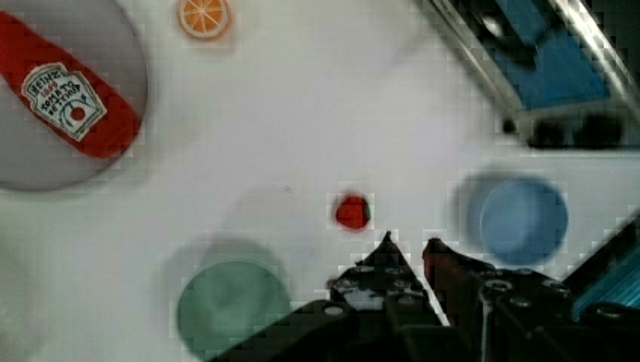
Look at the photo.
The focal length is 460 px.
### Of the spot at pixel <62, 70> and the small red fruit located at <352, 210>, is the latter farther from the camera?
Yes

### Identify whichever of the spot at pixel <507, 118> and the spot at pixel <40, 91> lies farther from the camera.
The spot at pixel <507, 118>

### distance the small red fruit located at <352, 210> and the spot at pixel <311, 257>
Approx. 2.4 in

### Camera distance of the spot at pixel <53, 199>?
Approx. 16.8 in

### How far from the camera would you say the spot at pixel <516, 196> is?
Approx. 18.9 in

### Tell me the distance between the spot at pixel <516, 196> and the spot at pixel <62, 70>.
Approx. 17.2 in

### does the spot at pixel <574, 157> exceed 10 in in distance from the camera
Yes

